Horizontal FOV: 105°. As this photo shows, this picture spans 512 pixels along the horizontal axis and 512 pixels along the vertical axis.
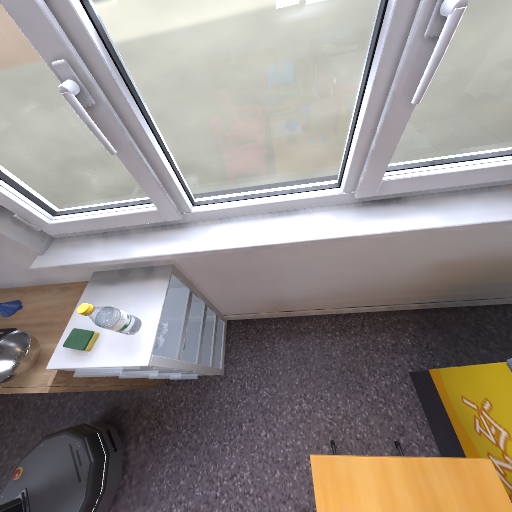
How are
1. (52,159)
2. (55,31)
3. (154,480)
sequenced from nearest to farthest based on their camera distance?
(55,31) < (154,480) < (52,159)

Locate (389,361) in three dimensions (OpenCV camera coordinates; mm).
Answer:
(871, 688, 1274)

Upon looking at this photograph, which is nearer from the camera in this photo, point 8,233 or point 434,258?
point 8,233

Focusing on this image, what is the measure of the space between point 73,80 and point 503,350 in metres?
2.28

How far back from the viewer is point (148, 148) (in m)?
0.52

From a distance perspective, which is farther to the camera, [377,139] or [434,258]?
[434,258]

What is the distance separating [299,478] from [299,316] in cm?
86.9

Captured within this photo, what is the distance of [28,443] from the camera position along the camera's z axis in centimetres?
132.0

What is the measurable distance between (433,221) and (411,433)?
48.50 inches

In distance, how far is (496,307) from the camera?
135.0 cm

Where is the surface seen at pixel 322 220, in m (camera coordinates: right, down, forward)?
(0.229, -0.122, 0.671)

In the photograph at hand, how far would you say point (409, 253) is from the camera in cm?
82.0

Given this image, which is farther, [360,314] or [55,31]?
[360,314]

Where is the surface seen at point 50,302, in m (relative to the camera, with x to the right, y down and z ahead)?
(-0.987, 0.223, 0.937)

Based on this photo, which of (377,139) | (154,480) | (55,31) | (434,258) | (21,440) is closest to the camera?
(55,31)

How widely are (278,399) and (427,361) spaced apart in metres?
0.98

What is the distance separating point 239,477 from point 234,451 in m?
0.11

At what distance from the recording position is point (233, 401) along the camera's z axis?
128.0cm

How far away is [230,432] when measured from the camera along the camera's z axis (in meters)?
1.20

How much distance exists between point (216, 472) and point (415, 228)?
5.199 ft

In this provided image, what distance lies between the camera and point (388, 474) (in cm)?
67.5

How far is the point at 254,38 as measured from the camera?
1.49m

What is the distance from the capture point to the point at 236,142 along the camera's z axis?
213.1cm
